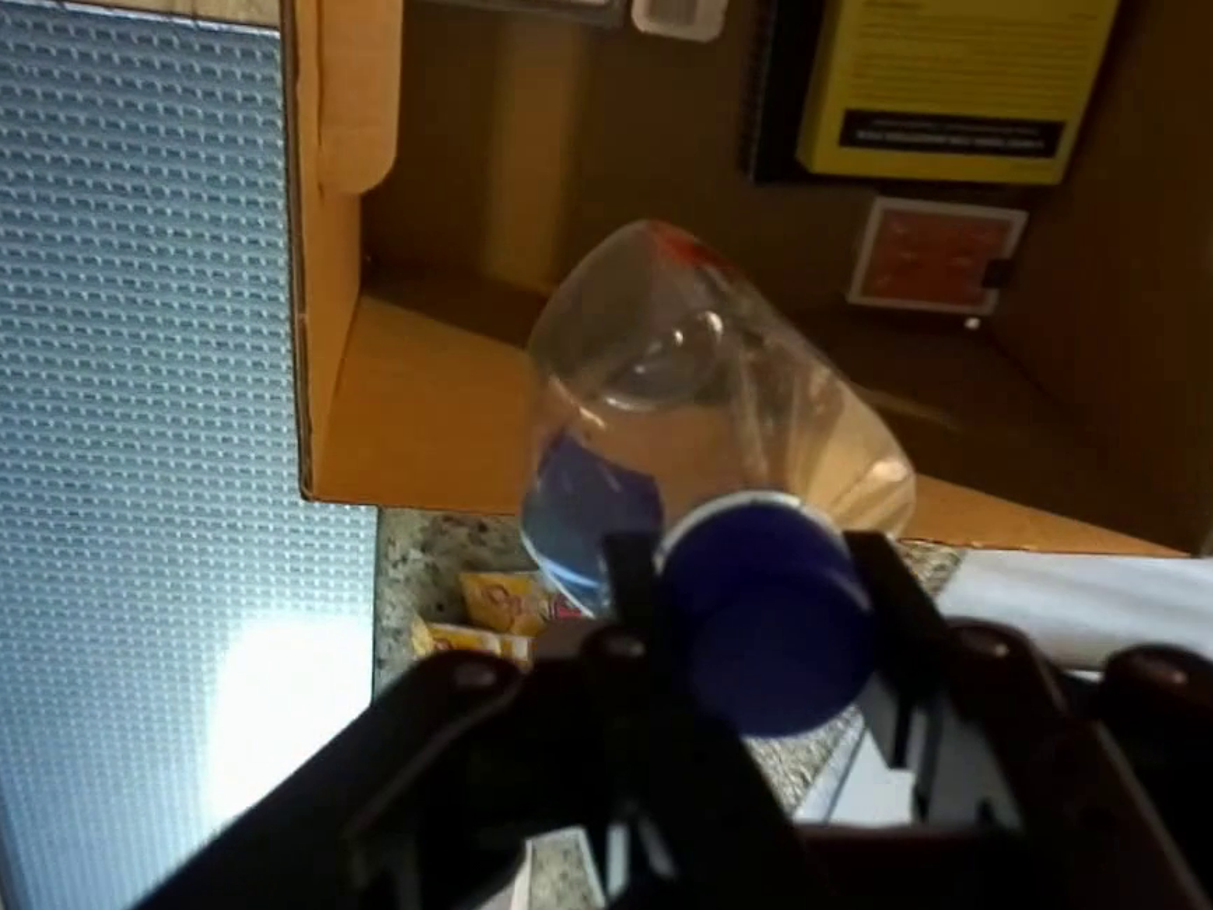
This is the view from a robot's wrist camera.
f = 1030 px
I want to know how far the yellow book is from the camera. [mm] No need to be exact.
Roughly 529 millimeters.

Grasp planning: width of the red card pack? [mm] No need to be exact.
That'd be about 84 millimeters.

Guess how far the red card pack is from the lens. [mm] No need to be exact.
605 millimeters, roughly.

